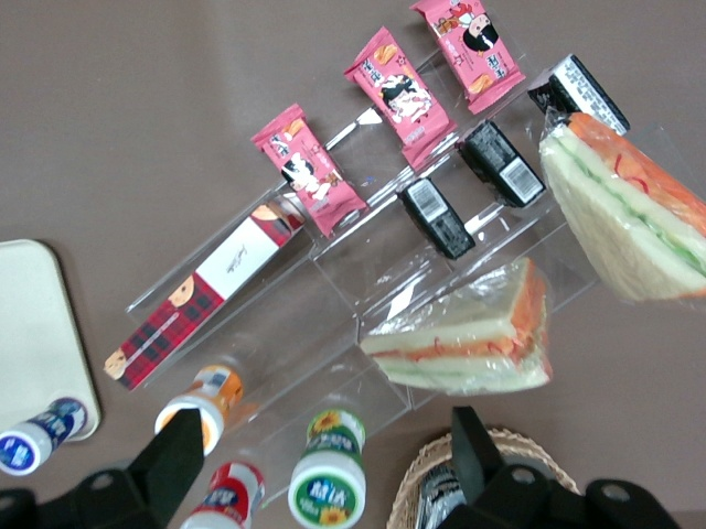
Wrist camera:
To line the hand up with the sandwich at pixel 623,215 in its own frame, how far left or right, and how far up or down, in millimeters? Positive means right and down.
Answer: 176, -70
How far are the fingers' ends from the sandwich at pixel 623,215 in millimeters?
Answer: 224
